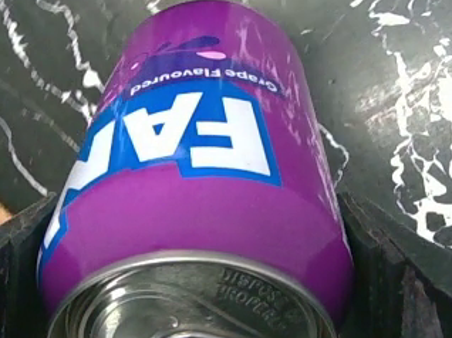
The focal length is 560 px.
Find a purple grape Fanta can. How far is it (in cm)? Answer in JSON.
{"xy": [196, 263], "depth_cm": 9.4}
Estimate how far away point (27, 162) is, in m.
0.271
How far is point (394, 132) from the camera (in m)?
0.252
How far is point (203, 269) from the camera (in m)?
0.095
